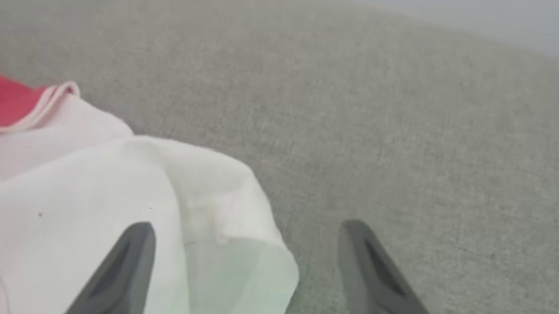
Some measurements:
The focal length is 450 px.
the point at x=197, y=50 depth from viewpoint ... 9.3 in.
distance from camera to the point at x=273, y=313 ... 6.1 in.
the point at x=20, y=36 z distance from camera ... 8.9 in.
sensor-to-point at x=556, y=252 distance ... 7.7 in.
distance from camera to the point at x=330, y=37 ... 10.1 in.
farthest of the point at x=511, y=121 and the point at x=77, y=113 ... The point at x=511, y=121.
